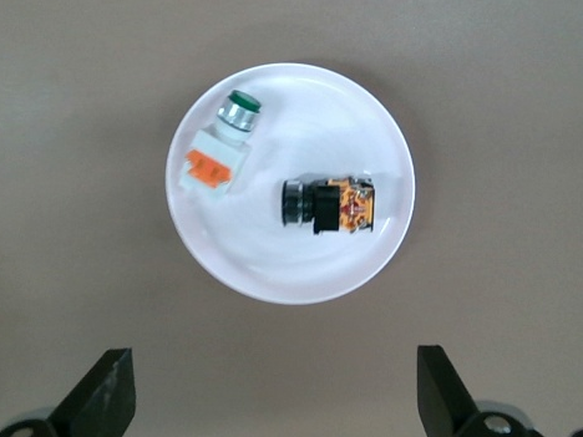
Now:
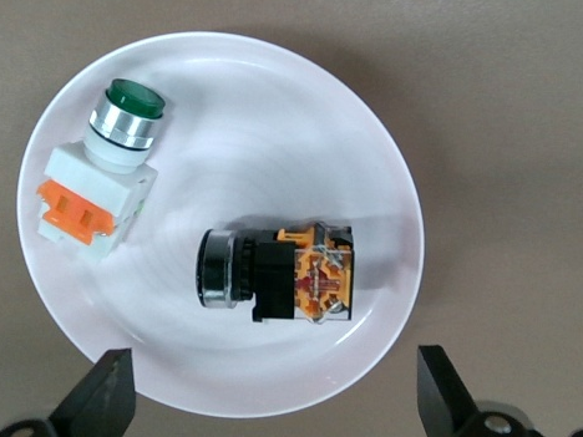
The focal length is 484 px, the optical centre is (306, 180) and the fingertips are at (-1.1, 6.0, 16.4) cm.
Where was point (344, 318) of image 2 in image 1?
[368, 231]
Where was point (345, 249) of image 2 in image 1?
[369, 188]
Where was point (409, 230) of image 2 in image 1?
[406, 180]
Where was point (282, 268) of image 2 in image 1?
[331, 200]
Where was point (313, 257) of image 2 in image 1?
[350, 192]
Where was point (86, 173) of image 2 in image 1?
[216, 145]
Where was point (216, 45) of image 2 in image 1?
[291, 70]
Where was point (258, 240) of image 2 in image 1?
[317, 185]
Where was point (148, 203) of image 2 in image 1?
[245, 166]
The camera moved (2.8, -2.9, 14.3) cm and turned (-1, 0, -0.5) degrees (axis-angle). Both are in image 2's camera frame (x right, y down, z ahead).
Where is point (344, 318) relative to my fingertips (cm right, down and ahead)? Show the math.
Same point in image 1: (368, 231)
Lens distortion: small
Corrected for the turn = (368, 231) rotated by (1, 0, 0.5) degrees = (367, 223)
Disparity in y = 223 - 318 = -95 px
Pixels from centre = 223 - 180 = 43 px
Depth = (focal length * move down - pixels from centre * move ahead) / disparity = (484 * (-2.9) - 43 * 14.3) / (-95) = (-1403.6 - 614.9) / (-95) = -2018.5 / (-95) = 21.2 cm
Right of the camera = (x - centre x) * depth / focal length = (344 - 306) * 21.2 / 484 = 1.7 cm
Down from the camera = (y - centre y) * depth / focal length = (318 - 180) * 21.2 / 484 = 6.0 cm
From the fingertips = (right, down, depth) - fingertips = (1.7, 6.0, 21.2) - (-1.1, 6.0, 16.4) = (2.8, 0.0, 4.8) cm
Would the fingertips close on that exact spot? no
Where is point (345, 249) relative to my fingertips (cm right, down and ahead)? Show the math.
Same point in image 1: (369, 188)
Lens distortion: small
Corrected for the turn = (369, 188) rotated by (1, 0, 0.5) degrees = (369, 180)
Disparity in y = 180 - 249 = -69 px
Pixels from centre = 180 - 180 = 0 px
Depth = (focal length * move down - pixels from centre * move ahead) / disparity = (484 * (-2.9) - 0 * 14.3) / (-69) = (-1403.6 - 0) / (-69) = -1403.6 / (-69) = 20.3 cm
Right of the camera = (x - centre x) * depth / focal length = (345 - 306) * 20.3 / 484 = 1.6 cm
Down from the camera = (y - centre y) * depth / focal length = (249 - 180) * 20.3 / 484 = 2.9 cm
From the fingertips = (right, down, depth) - fingertips = (1.6, 2.9, 20.3) - (-1.1, 6.0, 16.4) = (2.7, -3.1, 3.9) cm
Would the fingertips close on that exact spot? no
